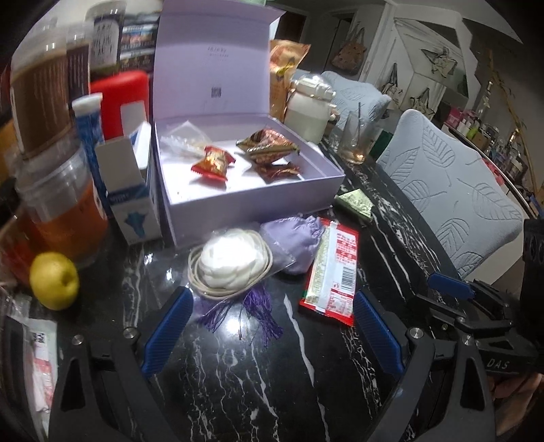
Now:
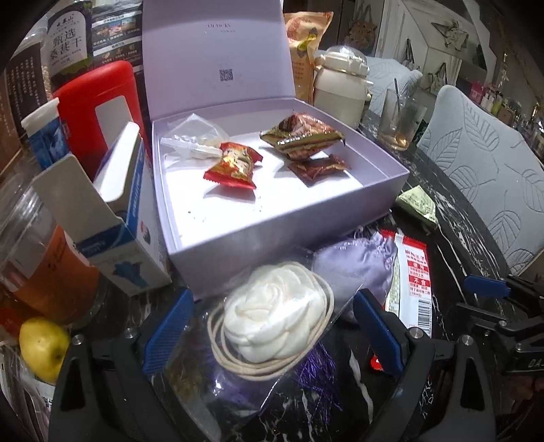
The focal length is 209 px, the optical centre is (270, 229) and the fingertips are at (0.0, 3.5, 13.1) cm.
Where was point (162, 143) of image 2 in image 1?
[161, 140]
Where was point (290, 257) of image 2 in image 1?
[246, 227]
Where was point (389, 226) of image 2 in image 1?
[327, 216]
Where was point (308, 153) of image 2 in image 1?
[270, 159]
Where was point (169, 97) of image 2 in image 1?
[170, 104]
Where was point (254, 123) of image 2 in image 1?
[233, 133]
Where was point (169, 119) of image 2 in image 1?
[168, 122]
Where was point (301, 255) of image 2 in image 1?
[254, 227]
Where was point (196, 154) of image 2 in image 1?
[185, 153]
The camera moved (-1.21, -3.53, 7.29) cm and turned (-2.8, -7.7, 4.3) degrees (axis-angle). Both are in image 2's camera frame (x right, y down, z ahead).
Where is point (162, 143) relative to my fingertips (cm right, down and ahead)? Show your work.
Match in image 1: (161, 140)
Lens distortion: too large to triangulate
Estimated depth ≈ 20.6 cm
Right of the camera ≈ -12.8 cm
Down from the camera ≈ -10.2 cm
Offset = (right, down, depth) − fingertips = (-12.8, -10.2, 20.6) − (0.0, 3.5, 13.1) = (-12.8, -13.7, 7.5) cm
Between the fingers? no
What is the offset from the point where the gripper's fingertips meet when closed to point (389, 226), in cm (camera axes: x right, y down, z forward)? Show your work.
Match in image 1: (327, 216)
Lens distortion: too large to triangulate
Estimated depth ≈ 20.1 cm
Right of the camera ≈ 12.9 cm
Down from the camera ≈ -0.4 cm
Offset = (right, down, depth) − fingertips = (12.9, -0.4, 20.1) − (0.0, 3.5, 13.1) = (12.9, -3.9, 7.0) cm
Between the fingers? no
